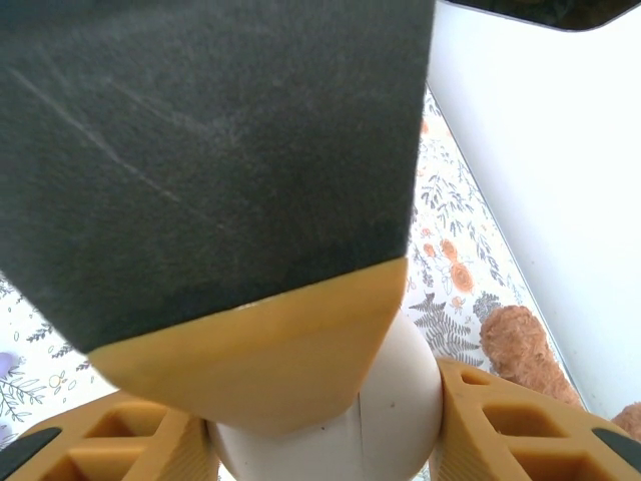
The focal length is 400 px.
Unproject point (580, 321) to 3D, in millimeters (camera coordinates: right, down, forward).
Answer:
(383, 121, 579)

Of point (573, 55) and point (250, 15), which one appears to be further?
point (573, 55)

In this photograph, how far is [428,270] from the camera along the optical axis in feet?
1.625

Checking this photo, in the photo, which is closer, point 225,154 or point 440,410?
point 225,154

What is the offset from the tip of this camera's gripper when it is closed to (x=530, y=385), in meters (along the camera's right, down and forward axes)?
(0.201, 0.107, 0.285)

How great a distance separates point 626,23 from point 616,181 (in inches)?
7.99

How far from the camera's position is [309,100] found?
1.47 inches

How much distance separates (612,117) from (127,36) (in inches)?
25.89

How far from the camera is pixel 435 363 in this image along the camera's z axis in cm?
8.2

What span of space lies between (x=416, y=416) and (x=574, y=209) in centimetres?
61.8

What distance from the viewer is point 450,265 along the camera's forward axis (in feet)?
1.708

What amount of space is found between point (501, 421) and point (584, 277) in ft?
2.001

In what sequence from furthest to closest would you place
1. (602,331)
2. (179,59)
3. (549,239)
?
(549,239)
(602,331)
(179,59)

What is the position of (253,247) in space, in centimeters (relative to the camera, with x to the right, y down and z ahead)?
(-0.7, 0.1, 3.9)

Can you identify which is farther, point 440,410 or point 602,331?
point 602,331

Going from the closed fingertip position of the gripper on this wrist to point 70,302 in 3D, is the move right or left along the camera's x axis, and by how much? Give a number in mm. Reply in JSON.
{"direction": "left", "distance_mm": 25}

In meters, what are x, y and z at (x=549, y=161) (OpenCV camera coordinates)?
(0.348, -0.119, 0.599)

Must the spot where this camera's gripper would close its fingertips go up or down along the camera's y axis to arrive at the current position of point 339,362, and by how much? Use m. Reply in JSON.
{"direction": "up", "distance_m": 0.019}

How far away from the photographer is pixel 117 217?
3.7 cm

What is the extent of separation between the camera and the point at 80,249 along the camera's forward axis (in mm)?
37

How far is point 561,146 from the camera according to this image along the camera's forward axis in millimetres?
584

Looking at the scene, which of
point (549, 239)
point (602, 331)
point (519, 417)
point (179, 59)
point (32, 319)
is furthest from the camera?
point (549, 239)

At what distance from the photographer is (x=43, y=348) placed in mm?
273

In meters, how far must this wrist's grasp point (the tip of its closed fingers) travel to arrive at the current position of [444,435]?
0.030

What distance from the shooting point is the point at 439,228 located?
54.2 centimetres

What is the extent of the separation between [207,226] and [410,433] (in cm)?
5.9

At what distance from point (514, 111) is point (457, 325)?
15.05 inches
